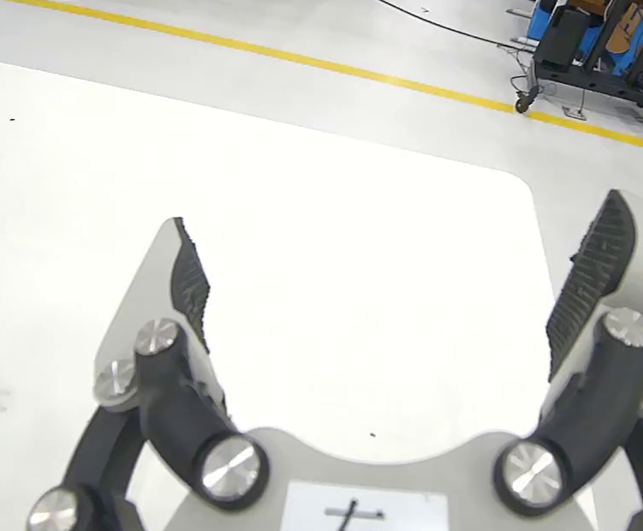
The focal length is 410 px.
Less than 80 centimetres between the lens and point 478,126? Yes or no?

no

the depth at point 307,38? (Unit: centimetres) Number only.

230.3

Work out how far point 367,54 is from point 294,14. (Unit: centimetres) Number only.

70.4

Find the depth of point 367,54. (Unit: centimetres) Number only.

221.6

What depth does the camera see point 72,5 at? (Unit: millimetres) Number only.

2405

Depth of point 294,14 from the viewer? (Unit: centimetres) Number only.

251.2

